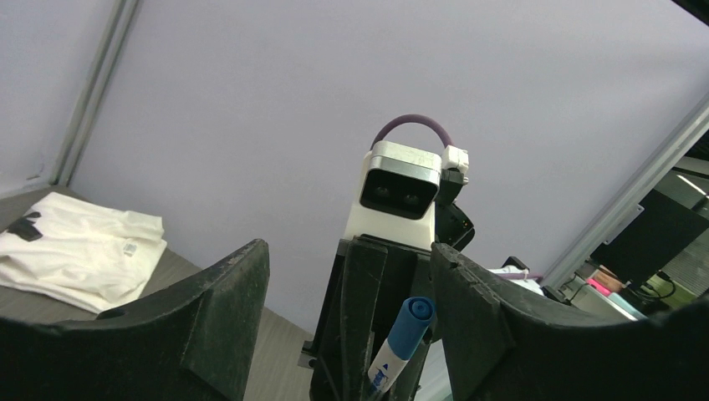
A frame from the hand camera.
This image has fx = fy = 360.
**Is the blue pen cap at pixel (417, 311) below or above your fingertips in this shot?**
below

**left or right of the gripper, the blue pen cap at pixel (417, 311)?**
right

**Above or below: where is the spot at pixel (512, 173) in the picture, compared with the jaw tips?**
above

